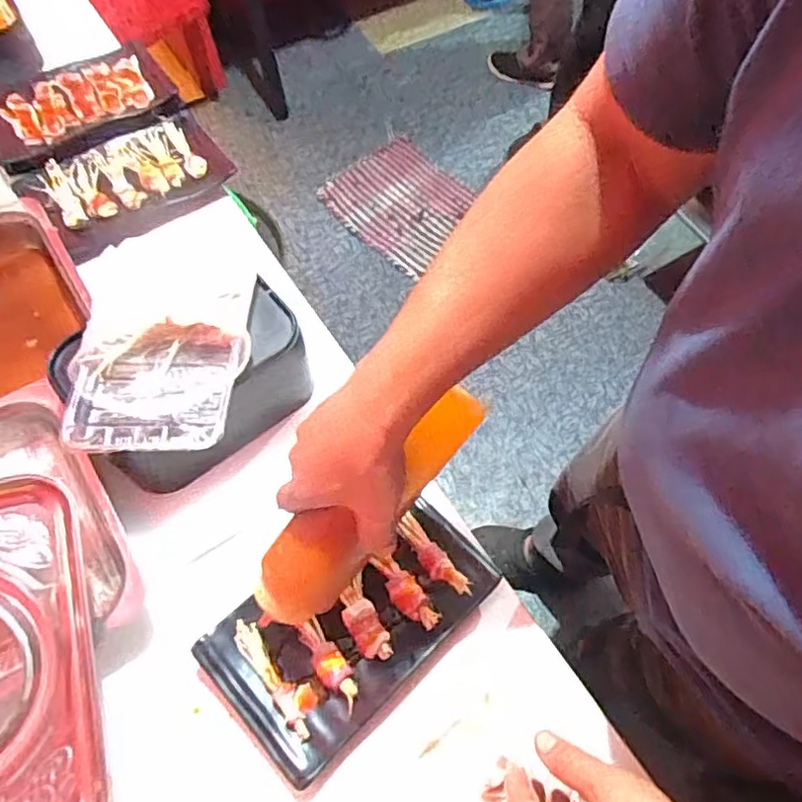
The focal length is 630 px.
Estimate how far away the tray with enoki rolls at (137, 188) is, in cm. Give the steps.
Edge pixels: (49, 221), (215, 142)
True size ≈ 23.9 cm
Size in pixels = √((215 − 49)² + (221 − 142)²) = 184 px
Distance = focal length × true size ÷ size in pixels = 630 × 23.9 ÷ 184 = 81.8 cm
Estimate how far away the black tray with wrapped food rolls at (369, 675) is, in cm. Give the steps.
Edge pixels: (247, 732), (471, 541)
True size ≈ 26.7 cm
Size in pixels = √((471 − 247)² + (732 − 541)²) = 294 px
Distance = focal length × true size ÷ size in pixels = 630 × 26.7 ÷ 294 = 57.2 cm
